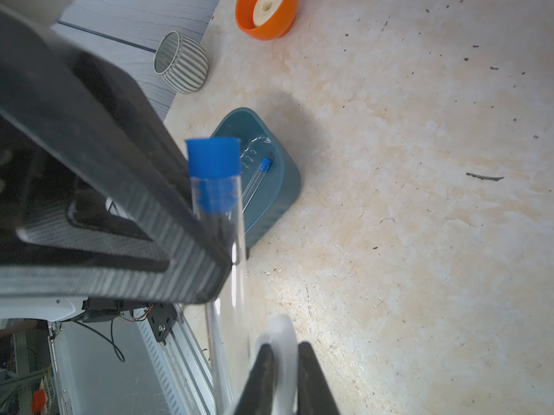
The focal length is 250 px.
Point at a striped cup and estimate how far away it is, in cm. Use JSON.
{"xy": [180, 62], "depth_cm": 46.1}
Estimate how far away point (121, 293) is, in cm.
6.5
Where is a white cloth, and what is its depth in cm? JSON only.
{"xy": [283, 349], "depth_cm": 8.8}
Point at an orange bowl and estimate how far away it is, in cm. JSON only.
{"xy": [268, 10], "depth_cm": 38.8}
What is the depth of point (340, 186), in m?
0.331
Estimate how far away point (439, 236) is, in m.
0.262
